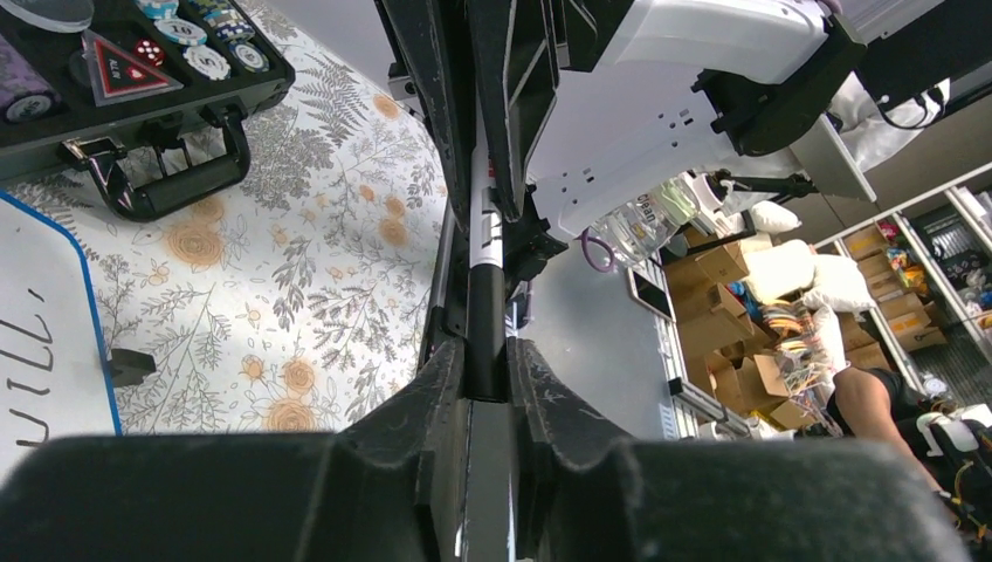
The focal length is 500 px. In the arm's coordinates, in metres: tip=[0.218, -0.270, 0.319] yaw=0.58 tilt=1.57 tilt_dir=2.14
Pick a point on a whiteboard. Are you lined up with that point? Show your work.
Whiteboard: at (56, 391)
Where the gripper would land if lowered straight down: (188, 538)
Error right in the image ~ -0.102 m
Error up in the image ~ 0.047 m
Image right, in the arm's axes = (cos(yaw), sin(yaw)) = (cos(0.58), sin(0.58)) = (0.836, 0.548)
Image up, in the arm's axes = (-sin(yaw), cos(yaw)) = (-0.548, 0.836)
Move = error right * image right + error up * image up = -0.102 * (0.836, 0.548) + 0.047 * (-0.548, 0.836) = (-0.111, -0.017) m
New position = tip + move = (0.218, -0.270) + (-0.111, -0.017) = (0.107, -0.287) m
Length of the move = sqrt((-0.111)**2 + (-0.017)**2) = 0.112 m
Lined up (within 0.02 m)? 0.112 >= 0.02, so no
